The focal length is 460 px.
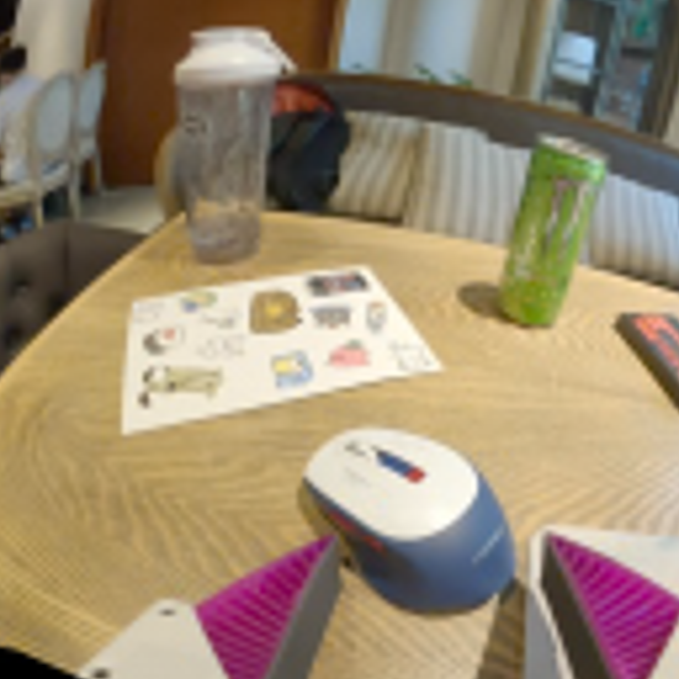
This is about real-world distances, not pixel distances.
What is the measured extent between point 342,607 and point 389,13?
2.925 m

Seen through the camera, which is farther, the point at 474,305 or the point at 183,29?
the point at 183,29

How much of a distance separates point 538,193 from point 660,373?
0.176 metres

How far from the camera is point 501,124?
4.035 feet

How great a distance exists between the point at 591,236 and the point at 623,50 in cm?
205.0

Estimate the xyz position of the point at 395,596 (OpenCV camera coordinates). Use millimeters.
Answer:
(20, 112, 181)

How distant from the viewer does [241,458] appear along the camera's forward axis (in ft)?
0.817

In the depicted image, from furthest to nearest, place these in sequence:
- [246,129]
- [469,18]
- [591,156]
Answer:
1. [469,18]
2. [246,129]
3. [591,156]

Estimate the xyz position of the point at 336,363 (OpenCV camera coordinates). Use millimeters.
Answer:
(-2, 16, 317)

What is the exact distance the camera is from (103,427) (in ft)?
0.863

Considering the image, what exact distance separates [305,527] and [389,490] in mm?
52

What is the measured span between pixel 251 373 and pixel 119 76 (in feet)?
11.142

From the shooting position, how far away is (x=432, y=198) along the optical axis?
1024 mm

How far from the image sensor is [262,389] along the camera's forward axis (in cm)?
29.4

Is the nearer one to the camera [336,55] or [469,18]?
[469,18]

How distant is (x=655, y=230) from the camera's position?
96.1 centimetres

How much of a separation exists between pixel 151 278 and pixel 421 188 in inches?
31.50

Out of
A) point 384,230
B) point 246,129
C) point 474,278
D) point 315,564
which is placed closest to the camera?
point 315,564

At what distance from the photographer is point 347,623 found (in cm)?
17.5

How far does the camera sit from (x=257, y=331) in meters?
0.345

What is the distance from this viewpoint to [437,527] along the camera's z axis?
0.580 feet

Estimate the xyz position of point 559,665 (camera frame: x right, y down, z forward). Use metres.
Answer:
(0.088, 0.142, 0.146)

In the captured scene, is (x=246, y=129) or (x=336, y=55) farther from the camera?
(x=336, y=55)
